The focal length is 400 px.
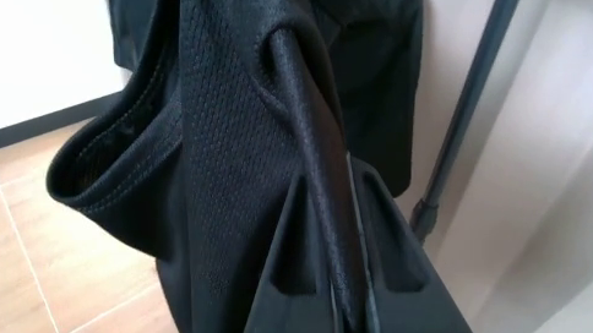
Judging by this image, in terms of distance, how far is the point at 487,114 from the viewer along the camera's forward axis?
63.7cm

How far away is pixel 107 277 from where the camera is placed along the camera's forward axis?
1.241 metres

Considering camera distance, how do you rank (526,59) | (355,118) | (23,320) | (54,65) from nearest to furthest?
(526,59) < (355,118) < (23,320) < (54,65)

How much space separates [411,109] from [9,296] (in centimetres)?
126.7

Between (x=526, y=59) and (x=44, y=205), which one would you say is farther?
(x=44, y=205)

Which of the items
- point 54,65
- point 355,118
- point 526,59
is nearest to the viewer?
point 526,59

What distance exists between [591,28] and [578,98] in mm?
92

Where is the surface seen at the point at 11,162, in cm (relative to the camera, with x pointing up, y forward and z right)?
(1.6, 158.8, -113.3)

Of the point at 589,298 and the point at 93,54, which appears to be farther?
the point at 93,54

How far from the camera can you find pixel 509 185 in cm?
66.1

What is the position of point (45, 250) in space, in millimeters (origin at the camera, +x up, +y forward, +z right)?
(-277, 1301, -826)

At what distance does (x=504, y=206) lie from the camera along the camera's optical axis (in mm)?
688

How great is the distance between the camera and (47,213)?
4.633ft

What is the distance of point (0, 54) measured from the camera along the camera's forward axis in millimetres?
1478

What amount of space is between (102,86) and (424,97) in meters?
1.534

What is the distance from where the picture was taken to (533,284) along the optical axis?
70.6 centimetres

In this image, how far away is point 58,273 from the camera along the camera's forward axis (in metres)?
1.239

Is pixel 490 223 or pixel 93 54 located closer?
pixel 490 223

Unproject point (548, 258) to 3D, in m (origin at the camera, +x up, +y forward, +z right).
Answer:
(-0.160, 0.662, 0.436)

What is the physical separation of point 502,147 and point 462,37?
18.9cm

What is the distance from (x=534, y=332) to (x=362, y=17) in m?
0.663

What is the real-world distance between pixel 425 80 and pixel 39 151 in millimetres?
1591

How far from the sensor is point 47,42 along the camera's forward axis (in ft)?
5.095
